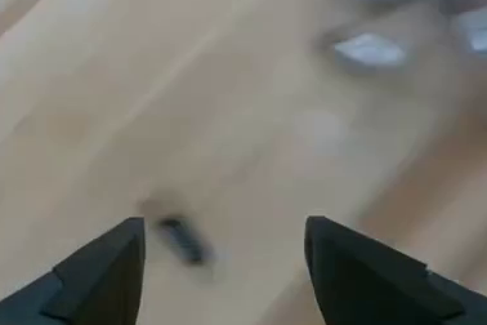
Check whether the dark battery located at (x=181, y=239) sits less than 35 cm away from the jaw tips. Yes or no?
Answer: Yes.
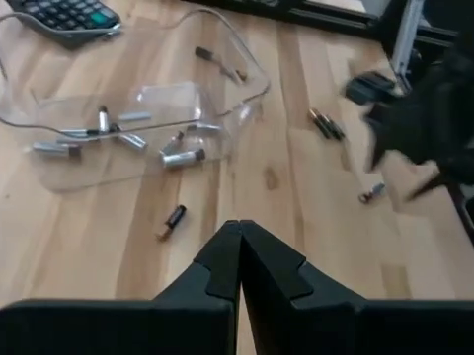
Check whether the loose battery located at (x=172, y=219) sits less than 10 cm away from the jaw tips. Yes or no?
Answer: No.
